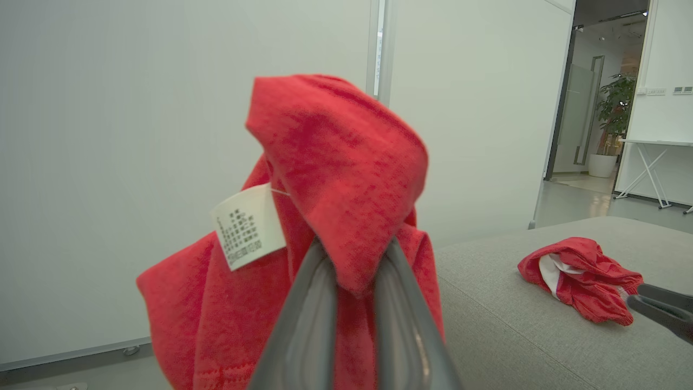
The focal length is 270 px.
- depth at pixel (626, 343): 37 centimetres.
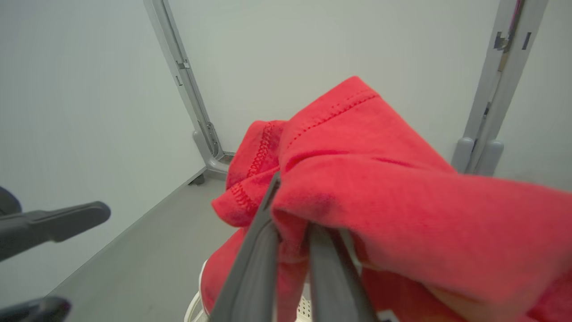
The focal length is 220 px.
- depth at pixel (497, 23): 46 centimetres.
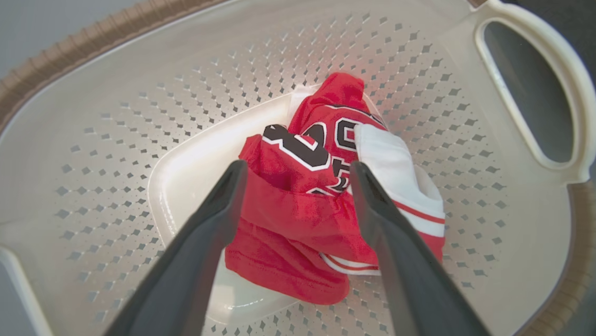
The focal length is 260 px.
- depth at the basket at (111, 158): 18 centimetres.
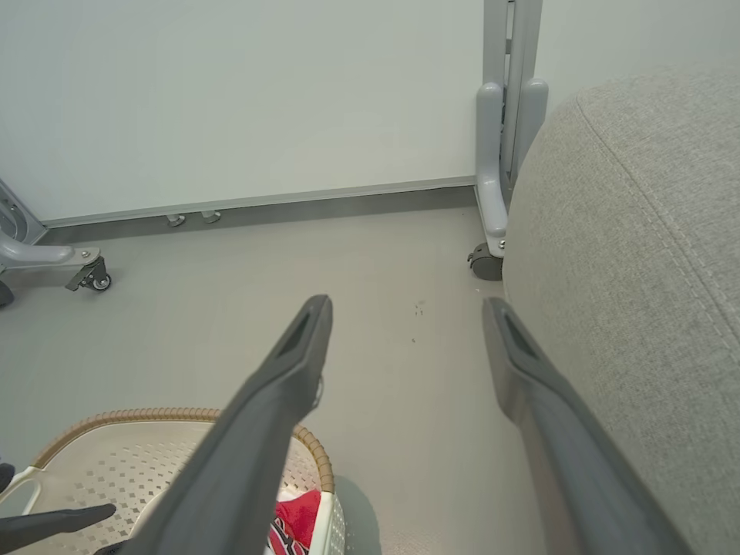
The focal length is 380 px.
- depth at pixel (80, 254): 75 centimetres.
